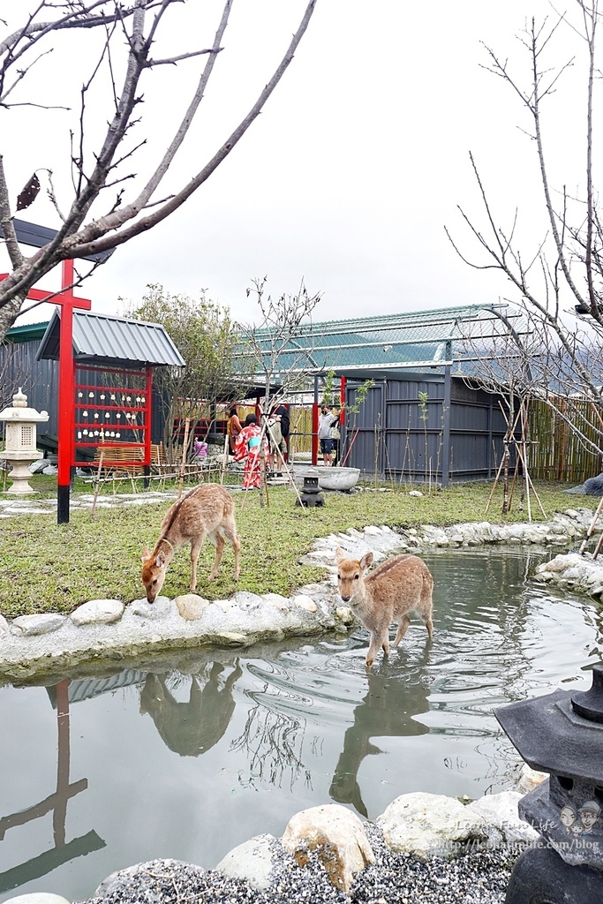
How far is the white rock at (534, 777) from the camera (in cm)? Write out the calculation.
Endpoints: (535, 770), (523, 794)
Physical span ~ 14.3 cm
Apparent span = sqrt((535 - 523)**2 + (794 - 770)**2) = 27 px
Focal length ~ 650 px
Distance = focal length * physical span / apparent span = 650 * 14.3 / 27 = 344.3 cm
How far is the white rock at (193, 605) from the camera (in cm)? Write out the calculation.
Endpoints: (174, 602), (209, 602)
Physical span ~ 31.1 cm
Apparent span = 209 - 174 = 35 px
Distance = focal length * physical span / apparent span = 650 * 31.1 / 35 = 577.6 cm
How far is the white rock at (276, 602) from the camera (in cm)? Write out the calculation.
Endpoints: (262, 595), (290, 609)
Physical span ~ 29.3 cm
Apparent span = sqrt((290 - 262)**2 + (609 - 595)**2) = 31 px
Distance = focal length * physical span / apparent span = 650 * 29.3 / 31 = 614.4 cm
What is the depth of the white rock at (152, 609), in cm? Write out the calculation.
Endpoints: (128, 610), (170, 605)
Physical span ~ 37.1 cm
Apparent span = sqrt((170 - 128)**2 + (610 - 605)**2) = 42 px
Distance = focal length * physical span / apparent span = 650 * 37.1 / 42 = 574.2 cm
